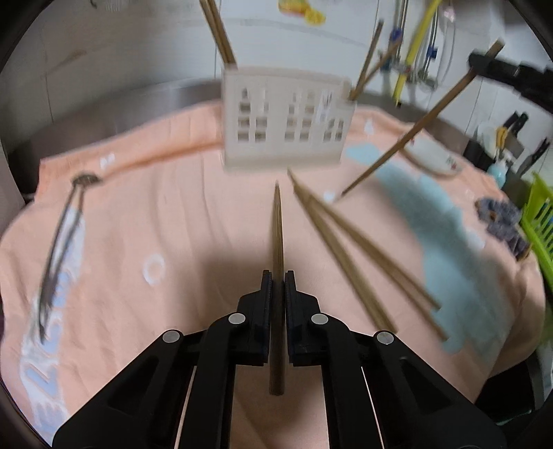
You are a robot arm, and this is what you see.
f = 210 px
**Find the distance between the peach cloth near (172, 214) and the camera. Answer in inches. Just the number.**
8.3

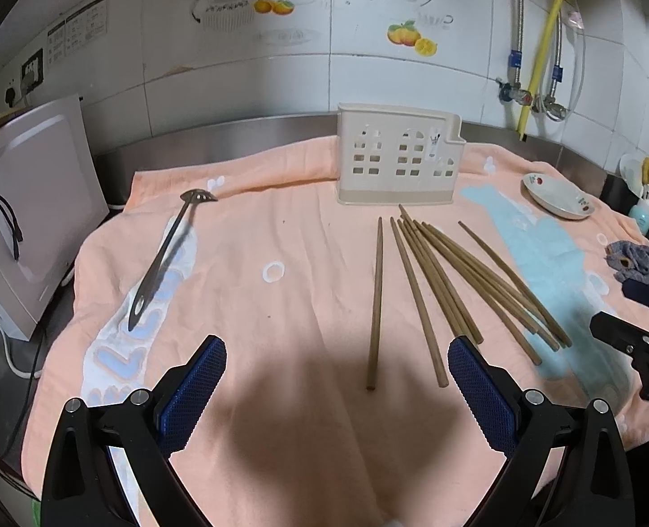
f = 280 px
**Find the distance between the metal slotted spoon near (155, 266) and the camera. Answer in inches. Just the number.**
10.8

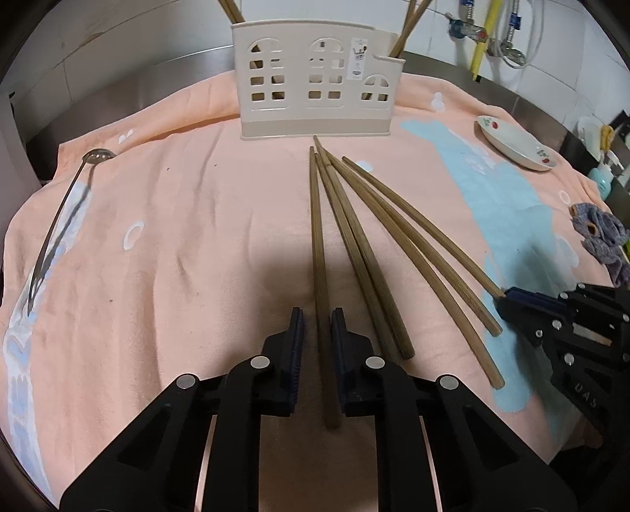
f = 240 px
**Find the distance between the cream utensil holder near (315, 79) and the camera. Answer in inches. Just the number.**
8.2

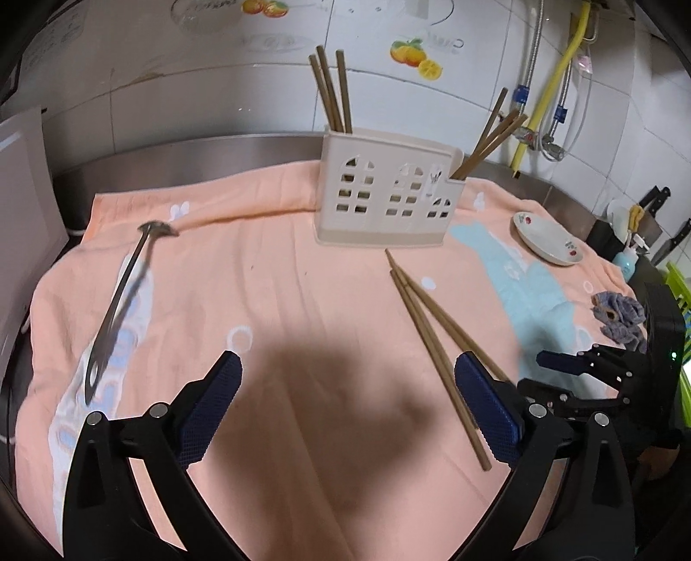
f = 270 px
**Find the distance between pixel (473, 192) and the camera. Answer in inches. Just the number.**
18.7

